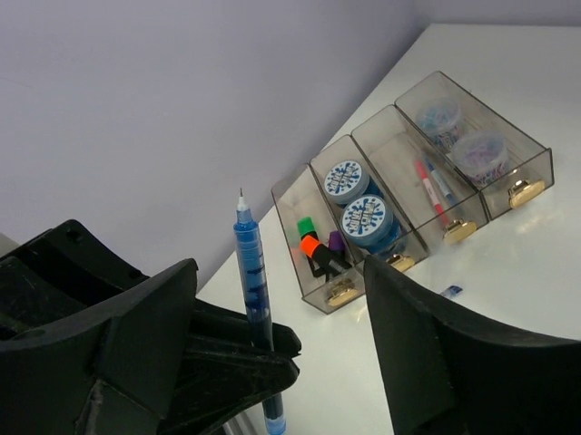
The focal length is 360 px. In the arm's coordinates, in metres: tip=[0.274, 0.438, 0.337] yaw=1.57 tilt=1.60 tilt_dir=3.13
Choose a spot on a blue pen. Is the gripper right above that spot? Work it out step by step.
Blue pen: pixel (249, 246)
Going straight down, the gripper lands at: (279, 266)
Offset right in the image: about 0.002 m
Offset up in the image: about -0.006 m, ignoring height (the point only appears above the landing spot because of the viewpoint)
Image right, in the arm's axes = (cos(yaw), sin(yaw)) = (cos(1.57), sin(1.57)) = (0.001, 1.000)
Image up, in the arm's axes = (-sin(yaw), cos(yaw)) = (-1.000, 0.001)
Move = offset right * image right + offset up * image up = 0.002 * (0.001, 1.000) + (-0.006) * (-1.000, 0.001) = (0.006, 0.002) m
New position = tip + move = (0.274, 0.438) + (0.006, 0.002) = (0.280, 0.440) m
Length of the move = sqrt(0.006^2 + 0.002^2) = 0.006 m
Lined up (within 0.02 m)? 0.006 < 0.02, so yes
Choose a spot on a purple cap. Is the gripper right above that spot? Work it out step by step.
Purple cap: pixel (333, 246)
Going straight down, the gripper lands at: (279, 266)
Offset right in the image: about -0.102 m, ignoring height (the point only appears right of the landing spot because of the viewpoint)
Offset up in the image: about 0.224 m
Image right, in the arm's axes = (cos(yaw), sin(yaw)) = (cos(1.57), sin(1.57)) = (0.001, 1.000)
Image up, in the arm's axes = (-sin(yaw), cos(yaw)) = (-1.000, 0.001)
Move = offset right * image right + offset up * image up = -0.102 * (0.001, 1.000) + 0.224 * (-1.000, 0.001) = (-0.224, -0.102) m
New position = tip + move = (0.274, 0.438) + (-0.224, -0.102) = (0.050, 0.336) m
Length of the move = sqrt((-0.224)^2 + (-0.102)^2) = 0.246 m
Lined up (within 0.02 m)? 0.246 >= 0.02, so no
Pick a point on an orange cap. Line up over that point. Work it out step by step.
Orange cap: pixel (310, 244)
Going straight down, the gripper lands at: (279, 266)
Offset right in the image: about -0.135 m, ignoring height (the point only appears right of the landing spot because of the viewpoint)
Offset up in the image: about 0.236 m
Image right, in the arm's axes = (cos(yaw), sin(yaw)) = (cos(1.57), sin(1.57)) = (0.001, 1.000)
Image up, in the arm's axes = (-sin(yaw), cos(yaw)) = (-1.000, 0.001)
Move = offset right * image right + offset up * image up = -0.135 * (0.001, 1.000) + 0.236 * (-1.000, 0.001) = (-0.236, -0.135) m
New position = tip + move = (0.274, 0.438) + (-0.236, -0.135) = (0.038, 0.303) m
Length of the move = sqrt((-0.236)^2 + (-0.135)^2) = 0.272 m
Lined up already (within 0.02 m)? 0.272 >= 0.02, so no
